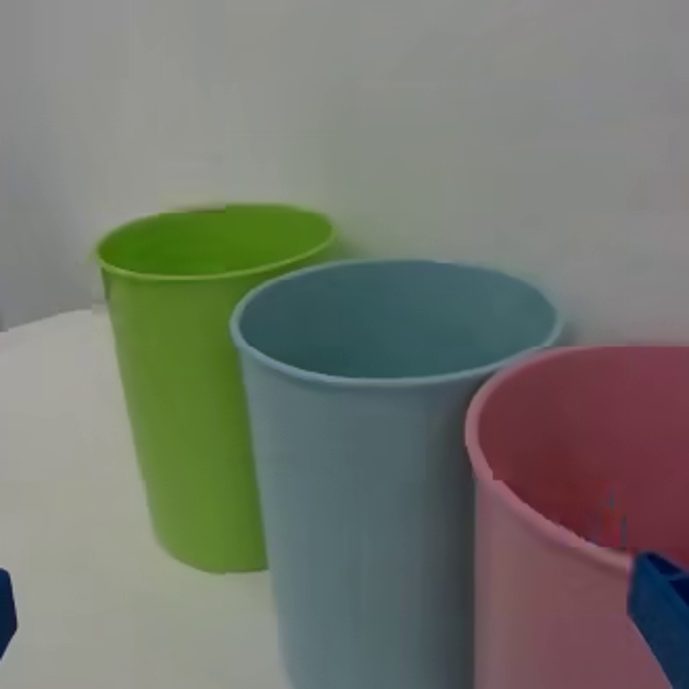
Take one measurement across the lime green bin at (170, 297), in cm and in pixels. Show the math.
True size ≈ 26.7 cm
Edge pixels: (211, 207), (253, 568)
Size in pixels = √((253 − 211)² + (568 − 207)²) = 363 px
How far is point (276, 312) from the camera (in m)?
0.462
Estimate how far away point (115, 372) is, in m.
0.885
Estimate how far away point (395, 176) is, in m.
0.531
